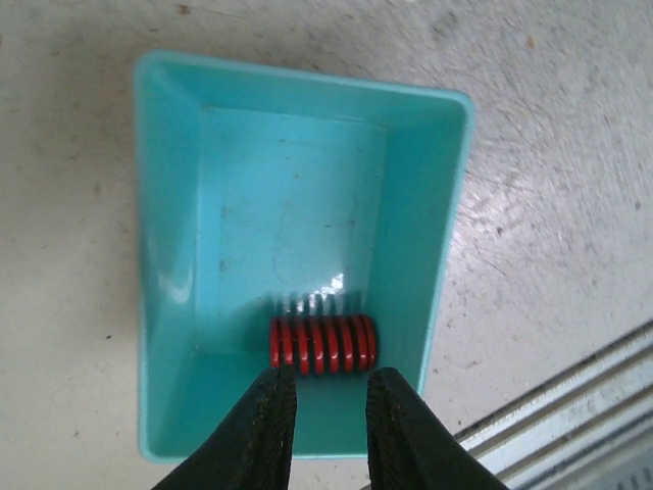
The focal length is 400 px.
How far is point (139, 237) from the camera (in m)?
0.130
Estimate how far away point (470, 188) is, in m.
0.214
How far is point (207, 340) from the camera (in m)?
0.210
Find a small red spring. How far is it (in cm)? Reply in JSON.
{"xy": [341, 342], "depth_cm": 19.5}
